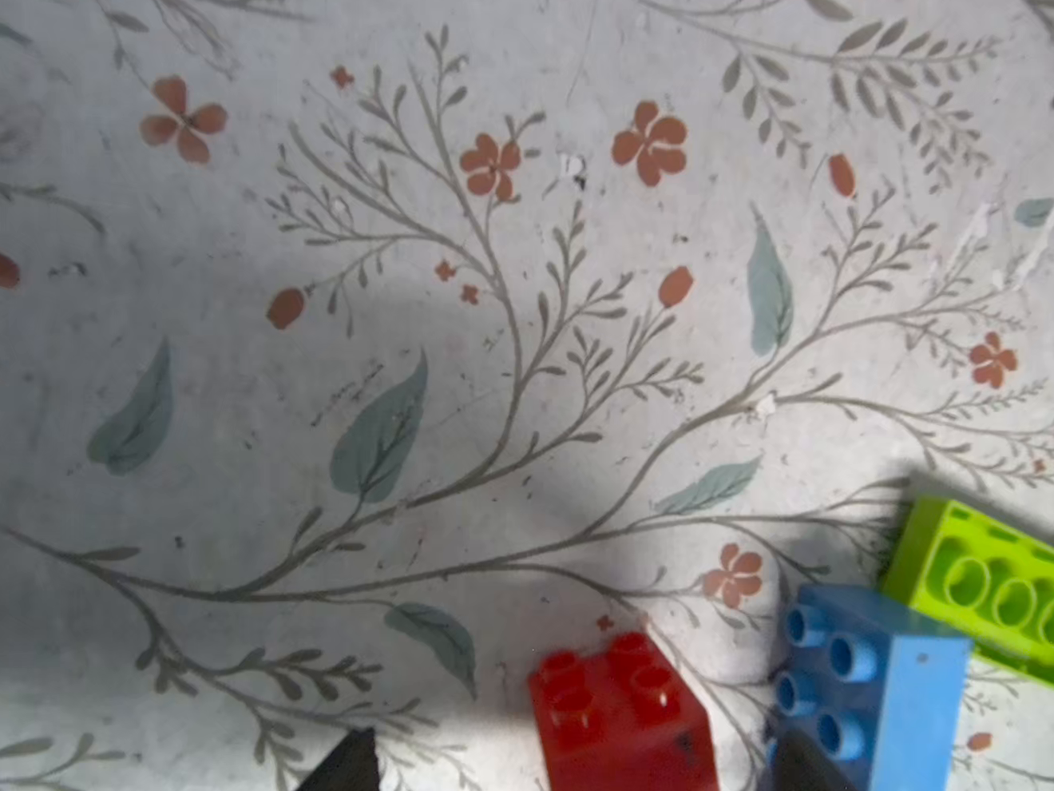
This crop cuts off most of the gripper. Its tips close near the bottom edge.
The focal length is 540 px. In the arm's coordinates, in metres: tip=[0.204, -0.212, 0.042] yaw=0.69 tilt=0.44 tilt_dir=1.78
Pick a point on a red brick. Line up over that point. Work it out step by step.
Red brick: at (626, 773)
Spot straight below the gripper: (569, 757)
Offset right in the image ≈ 0.010 m
Offset up in the image ≈ -0.004 m
Image right, in the arm's axes = (cos(yaw), sin(yaw)) = (cos(0.69), sin(0.69)) = (0.771, 0.637)
Image up, in the arm's axes = (-sin(yaw), cos(yaw)) = (-0.637, 0.771)
Move = offset right · image right + offset up · image up = 0.010 · (0.771, 0.637) + (-0.004) · (-0.637, 0.771) = (0.010, 0.003) m
Goal = tip + move = (0.204, -0.212) + (0.010, 0.003) = (0.214, -0.209) m
Length of the move = √(0.010² + 0.003²) = 0.010 m
Lined up to begin with (within 0.02 m)? 0.010 < 0.02, so yes
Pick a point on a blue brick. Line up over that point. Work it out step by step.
Blue brick: at (882, 725)
Spot straight below the gripper: (569, 757)
Offset right in the image ≈ 0.063 m
Offset up in the image ≈ -0.002 m
Image right, in the arm's axes = (cos(yaw), sin(yaw)) = (cos(0.69), sin(0.69)) = (0.771, 0.637)
Image up, in the arm's axes = (-sin(yaw), cos(yaw)) = (-0.637, 0.771)
Move = offset right · image right + offset up · image up = 0.063 · (0.771, 0.637) + (-0.002) · (-0.637, 0.771) = (0.050, 0.039) m
Goal = tip + move = (0.204, -0.212) + (0.050, 0.039) = (0.254, -0.173) m
Length of the move = √(0.050² + 0.039²) = 0.063 m
Lined up to begin with (within 0.02 m)? 0.063 ≥ 0.02, so no
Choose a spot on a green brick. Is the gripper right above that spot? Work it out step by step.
Green brick: at (1008, 595)
Spot straight below the gripper: (569, 757)
Offset right in the image ≈ 0.121 m
Offset up in the image ≈ 0.012 m
Image right, in the arm's axes = (cos(yaw), sin(yaw)) = (cos(0.69), sin(0.69)) = (0.771, 0.637)
Image up, in the arm's axes = (-sin(yaw), cos(yaw)) = (-0.637, 0.771)
Move = offset right · image right + offset up · image up = 0.121 · (0.771, 0.637) + 0.012 · (-0.637, 0.771) = (0.086, 0.086) m
Goal = tip + move = (0.204, -0.212) + (0.086, 0.086) = (0.290, -0.126) m
Length of the move = √(0.086² + 0.086²) = 0.122 m
Lined up (within 0.02 m)? 0.122 ≥ 0.02, so no
